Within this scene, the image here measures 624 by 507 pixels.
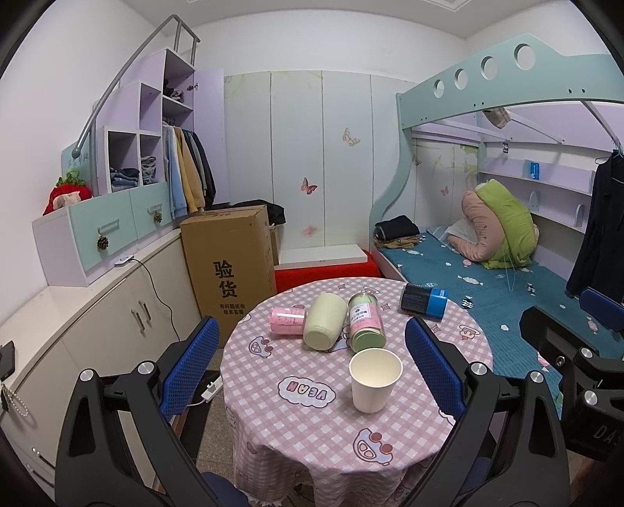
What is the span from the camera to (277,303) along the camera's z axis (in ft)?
2.073

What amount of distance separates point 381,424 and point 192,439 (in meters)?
1.043

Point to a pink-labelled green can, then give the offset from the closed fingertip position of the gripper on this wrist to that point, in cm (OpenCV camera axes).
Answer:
(366,326), offset (9.9, 10.3, 28.4)

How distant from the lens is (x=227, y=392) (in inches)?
13.60

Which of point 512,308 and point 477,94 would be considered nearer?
point 477,94

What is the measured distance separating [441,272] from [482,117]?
1671 mm

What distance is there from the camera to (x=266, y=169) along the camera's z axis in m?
1.776

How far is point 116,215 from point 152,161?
51.2 cm

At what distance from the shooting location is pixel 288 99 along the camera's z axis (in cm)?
160.0

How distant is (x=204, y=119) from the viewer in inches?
59.41

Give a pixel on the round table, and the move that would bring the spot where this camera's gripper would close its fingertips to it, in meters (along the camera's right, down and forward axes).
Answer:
(312,425), offset (0.002, 0.225, 0.156)

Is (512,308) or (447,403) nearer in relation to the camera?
(447,403)

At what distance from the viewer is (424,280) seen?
1.265 metres

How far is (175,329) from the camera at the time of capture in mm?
1026

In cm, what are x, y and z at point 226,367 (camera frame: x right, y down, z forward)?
(-16.5, 22.7, 40.5)

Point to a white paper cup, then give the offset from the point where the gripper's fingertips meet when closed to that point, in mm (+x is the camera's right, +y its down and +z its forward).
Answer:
(374,379), offset (94, 157, 180)

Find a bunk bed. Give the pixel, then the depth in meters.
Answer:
(488, 273), 1.241 meters

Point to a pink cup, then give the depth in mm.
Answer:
[287,321], 476 mm

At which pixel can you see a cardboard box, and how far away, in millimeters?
(228, 265), 1231 millimeters

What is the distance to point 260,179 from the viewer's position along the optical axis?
179.8 centimetres

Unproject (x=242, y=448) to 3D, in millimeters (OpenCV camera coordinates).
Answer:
(-118, 338, 291)

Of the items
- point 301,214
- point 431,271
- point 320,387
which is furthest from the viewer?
point 301,214

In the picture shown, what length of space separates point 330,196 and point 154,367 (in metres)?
1.901
